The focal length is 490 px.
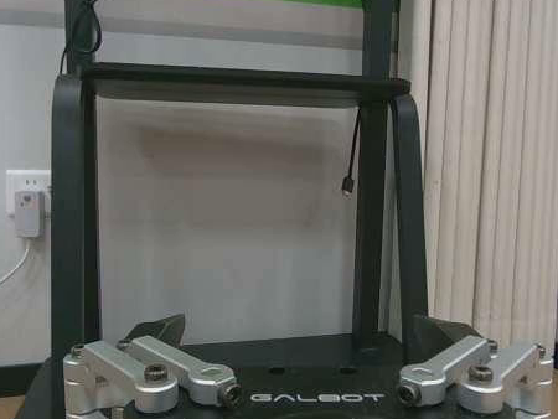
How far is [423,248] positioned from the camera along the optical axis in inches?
30.70

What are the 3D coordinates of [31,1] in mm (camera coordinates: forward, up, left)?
(856, 369, 439)

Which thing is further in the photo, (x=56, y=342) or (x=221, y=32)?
(x=221, y=32)

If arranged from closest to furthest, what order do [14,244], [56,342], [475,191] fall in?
[56,342]
[14,244]
[475,191]

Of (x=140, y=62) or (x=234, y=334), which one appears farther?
(x=234, y=334)

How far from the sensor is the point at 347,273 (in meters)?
1.090

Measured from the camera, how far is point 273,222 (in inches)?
40.56

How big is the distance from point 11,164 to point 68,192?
0.984 ft

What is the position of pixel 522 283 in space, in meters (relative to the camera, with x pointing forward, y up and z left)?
(1.028, -0.158, -0.519)

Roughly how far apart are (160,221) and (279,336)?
36.3 cm

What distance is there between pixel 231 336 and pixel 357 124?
20.22 inches

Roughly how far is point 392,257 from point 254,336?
13.39 inches

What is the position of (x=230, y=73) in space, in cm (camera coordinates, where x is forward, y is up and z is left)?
(66.4, 18.5, 6.7)

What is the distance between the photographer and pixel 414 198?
2.560ft

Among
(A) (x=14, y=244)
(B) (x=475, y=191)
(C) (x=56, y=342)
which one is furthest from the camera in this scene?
(B) (x=475, y=191)

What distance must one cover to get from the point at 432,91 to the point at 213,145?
440 millimetres

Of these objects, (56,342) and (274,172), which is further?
(274,172)

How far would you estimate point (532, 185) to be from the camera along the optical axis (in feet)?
3.310

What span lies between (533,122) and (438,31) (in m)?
0.279

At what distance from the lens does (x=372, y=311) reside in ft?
3.114

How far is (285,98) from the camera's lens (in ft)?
2.713

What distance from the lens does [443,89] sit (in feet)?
3.075

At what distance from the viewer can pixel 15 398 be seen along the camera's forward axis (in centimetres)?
91.6
